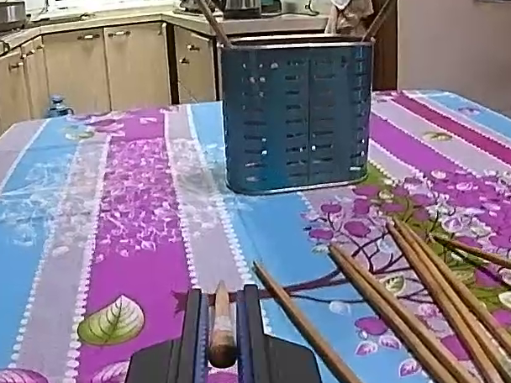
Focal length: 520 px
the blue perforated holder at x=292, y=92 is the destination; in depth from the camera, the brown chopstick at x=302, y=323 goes farther
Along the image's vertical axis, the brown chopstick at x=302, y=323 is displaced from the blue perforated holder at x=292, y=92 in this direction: down.
